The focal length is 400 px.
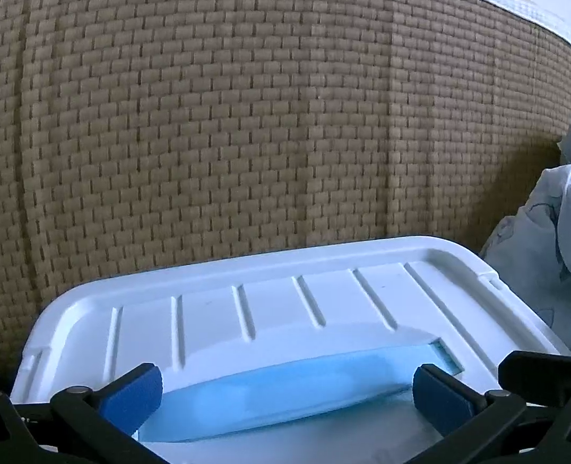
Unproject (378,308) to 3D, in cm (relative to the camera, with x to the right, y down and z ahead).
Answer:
(4.7, 3.8, 19.3)

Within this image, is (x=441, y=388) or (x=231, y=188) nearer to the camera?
(x=441, y=388)

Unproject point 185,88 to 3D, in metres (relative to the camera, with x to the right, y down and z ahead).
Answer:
(-0.081, -0.119, 0.305)

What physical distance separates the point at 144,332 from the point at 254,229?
183mm

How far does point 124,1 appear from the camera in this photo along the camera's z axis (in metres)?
0.27

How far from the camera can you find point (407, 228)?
0.39m

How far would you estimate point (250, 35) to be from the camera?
30.9 centimetres

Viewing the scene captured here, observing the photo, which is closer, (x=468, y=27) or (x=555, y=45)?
(x=468, y=27)

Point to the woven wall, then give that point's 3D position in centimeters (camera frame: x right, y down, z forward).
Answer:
[213, 129], at (-6.0, -8.6, 32.2)

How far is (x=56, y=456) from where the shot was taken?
5.7 cm

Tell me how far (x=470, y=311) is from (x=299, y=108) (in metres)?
0.23

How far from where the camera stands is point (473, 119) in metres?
0.40

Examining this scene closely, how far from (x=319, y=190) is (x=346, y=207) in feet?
0.11

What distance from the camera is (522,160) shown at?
0.44m

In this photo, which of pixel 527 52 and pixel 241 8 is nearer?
pixel 241 8

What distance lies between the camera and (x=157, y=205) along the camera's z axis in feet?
1.06

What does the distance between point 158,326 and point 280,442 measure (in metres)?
0.09

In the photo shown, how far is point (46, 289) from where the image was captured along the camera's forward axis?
30.2cm
